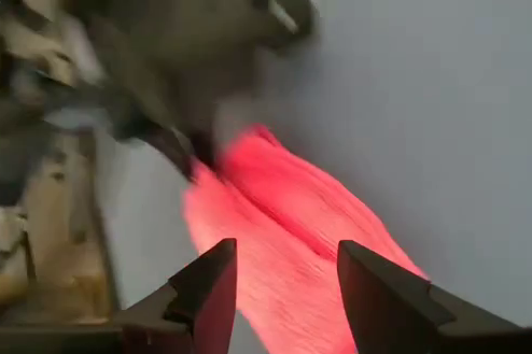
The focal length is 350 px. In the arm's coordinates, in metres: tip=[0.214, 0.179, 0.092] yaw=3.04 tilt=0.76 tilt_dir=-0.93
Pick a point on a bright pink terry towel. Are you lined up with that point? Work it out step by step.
Bright pink terry towel: at (305, 202)
Where the gripper would land if it went straight down: (378, 254)
Gap right in the image ≈ -0.038 m
Gap up in the image ≈ 0.032 m
Image right, in the arm's axes = (cos(yaw), sin(yaw)) = (cos(3.04), sin(3.04)) = (-0.995, 0.101)
Image up, in the arm's axes = (-sin(yaw), cos(yaw)) = (-0.101, -0.995)
Move = gap right · image right + gap up · image up = -0.038 · (-0.995, 0.101) + 0.032 · (-0.101, -0.995) = (0.035, -0.036) m
New position = tip + move = (0.214, 0.179) + (0.035, -0.036) = (0.249, 0.143) m
Distance to move = √(0.035² + (-0.036)²) = 0.050 m
Lined up (within 0.02 m)? 0.050 ≥ 0.02, so no
